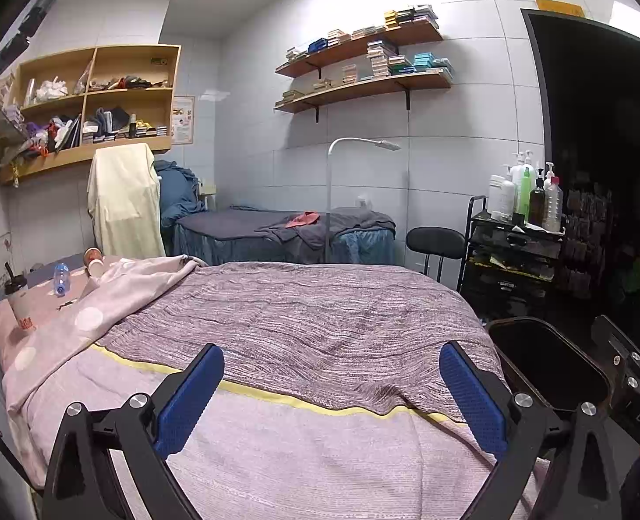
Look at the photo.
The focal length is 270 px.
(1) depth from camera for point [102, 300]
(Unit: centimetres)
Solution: Around 43.9 centimetres.
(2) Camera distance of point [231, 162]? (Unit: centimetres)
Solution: Around 259.0 centimetres.
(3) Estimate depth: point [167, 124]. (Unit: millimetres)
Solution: Around 1592 millimetres.
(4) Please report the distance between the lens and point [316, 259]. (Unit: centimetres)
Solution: Around 102.2 centimetres.
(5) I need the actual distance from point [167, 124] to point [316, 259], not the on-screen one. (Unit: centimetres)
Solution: Around 162.1 centimetres.
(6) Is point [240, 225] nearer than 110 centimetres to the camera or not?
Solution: No.
